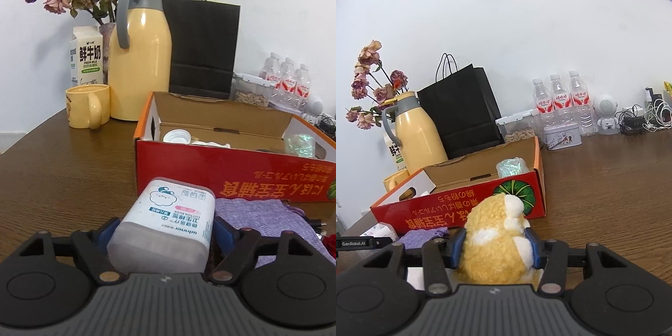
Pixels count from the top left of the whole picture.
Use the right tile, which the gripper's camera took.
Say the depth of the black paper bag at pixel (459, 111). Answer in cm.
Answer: 61.5 cm
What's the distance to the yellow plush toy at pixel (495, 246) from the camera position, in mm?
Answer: 94 mm
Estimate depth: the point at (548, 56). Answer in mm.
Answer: 584 mm
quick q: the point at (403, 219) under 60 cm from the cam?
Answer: yes
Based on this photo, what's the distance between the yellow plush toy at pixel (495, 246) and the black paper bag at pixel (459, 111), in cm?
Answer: 58.8 cm
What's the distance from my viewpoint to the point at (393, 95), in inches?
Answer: 22.4 in
